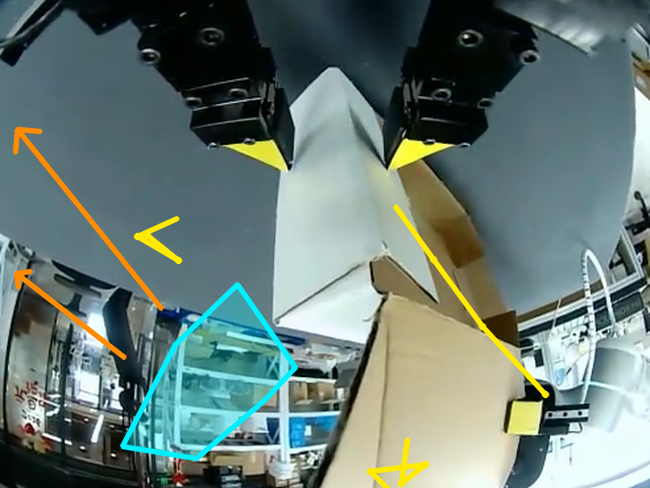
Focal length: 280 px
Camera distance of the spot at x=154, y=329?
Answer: 205.0 centimetres.
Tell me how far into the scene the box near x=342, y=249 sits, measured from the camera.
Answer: 7.2 centimetres.
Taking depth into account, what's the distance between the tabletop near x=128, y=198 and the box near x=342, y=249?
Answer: 25.0 centimetres.
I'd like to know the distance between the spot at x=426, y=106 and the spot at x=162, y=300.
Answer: 51.7 centimetres.
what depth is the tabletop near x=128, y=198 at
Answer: 21.9 centimetres.
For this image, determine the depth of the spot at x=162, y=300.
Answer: 44.3 centimetres.
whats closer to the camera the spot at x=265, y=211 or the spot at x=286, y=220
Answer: The spot at x=286, y=220.
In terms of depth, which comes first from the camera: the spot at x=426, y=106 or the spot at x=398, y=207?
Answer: The spot at x=426, y=106.
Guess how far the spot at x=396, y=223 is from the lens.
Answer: 8.4 centimetres.
